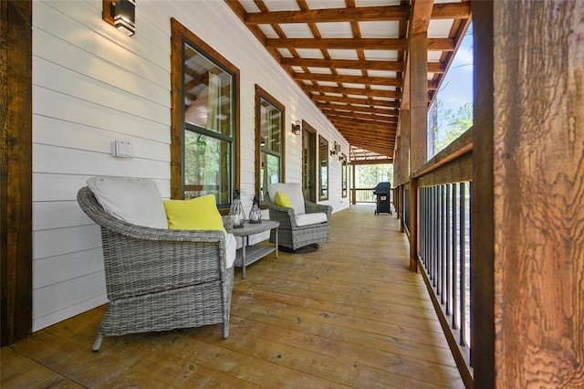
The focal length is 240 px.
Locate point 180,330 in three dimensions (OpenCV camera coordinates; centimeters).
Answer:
(-69, 84, 149)

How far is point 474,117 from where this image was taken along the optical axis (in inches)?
26.1

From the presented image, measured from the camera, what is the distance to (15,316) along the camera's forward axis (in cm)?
135

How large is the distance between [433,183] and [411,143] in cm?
109

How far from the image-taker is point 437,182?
154 centimetres

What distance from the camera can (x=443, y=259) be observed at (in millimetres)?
1622

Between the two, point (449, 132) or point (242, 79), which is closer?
point (242, 79)

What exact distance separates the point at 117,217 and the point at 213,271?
2.01ft

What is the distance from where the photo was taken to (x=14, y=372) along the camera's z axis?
1142mm

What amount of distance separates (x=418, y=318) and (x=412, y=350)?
372 mm

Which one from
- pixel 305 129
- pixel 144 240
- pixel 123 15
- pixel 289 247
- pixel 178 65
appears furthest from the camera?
pixel 305 129

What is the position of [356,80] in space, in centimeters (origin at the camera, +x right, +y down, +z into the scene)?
(128, -225, 477)

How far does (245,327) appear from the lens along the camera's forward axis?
1491 millimetres

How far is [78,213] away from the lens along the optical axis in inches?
65.4

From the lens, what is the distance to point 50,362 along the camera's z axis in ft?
3.93

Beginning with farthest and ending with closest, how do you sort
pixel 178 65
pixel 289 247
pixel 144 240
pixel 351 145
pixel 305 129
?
pixel 351 145
pixel 305 129
pixel 289 247
pixel 178 65
pixel 144 240

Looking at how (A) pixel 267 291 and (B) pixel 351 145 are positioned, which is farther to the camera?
(B) pixel 351 145

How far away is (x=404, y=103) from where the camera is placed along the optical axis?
460cm

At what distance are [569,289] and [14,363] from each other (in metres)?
2.20

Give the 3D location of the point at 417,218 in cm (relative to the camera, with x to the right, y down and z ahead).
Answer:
(134, 26, 256)

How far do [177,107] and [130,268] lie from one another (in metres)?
1.65

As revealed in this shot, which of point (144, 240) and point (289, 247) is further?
point (289, 247)

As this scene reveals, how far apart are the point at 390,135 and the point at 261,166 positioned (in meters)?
6.49
